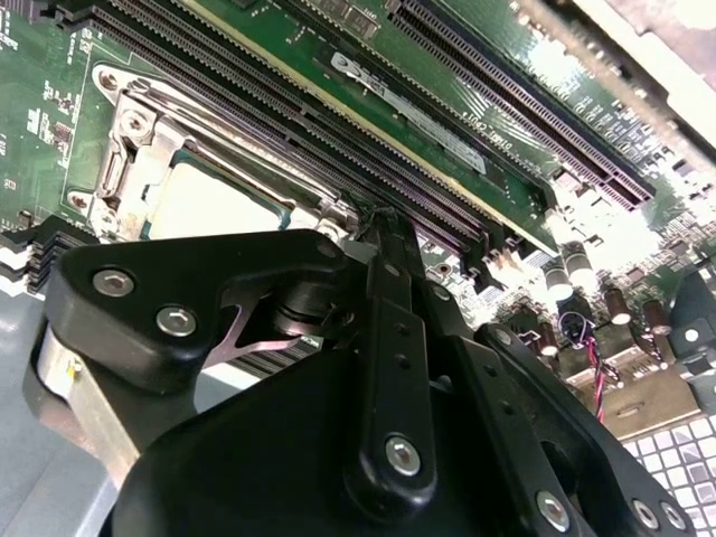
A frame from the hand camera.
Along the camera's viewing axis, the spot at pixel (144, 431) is 6.7cm out.
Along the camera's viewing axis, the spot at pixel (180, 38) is 11.9cm out.
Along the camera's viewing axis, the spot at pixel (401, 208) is 14.7cm out.
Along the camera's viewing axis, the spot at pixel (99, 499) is 17.3cm out.
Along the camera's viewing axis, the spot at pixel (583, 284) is 16.3cm out.
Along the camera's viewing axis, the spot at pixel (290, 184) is 14.8cm out.
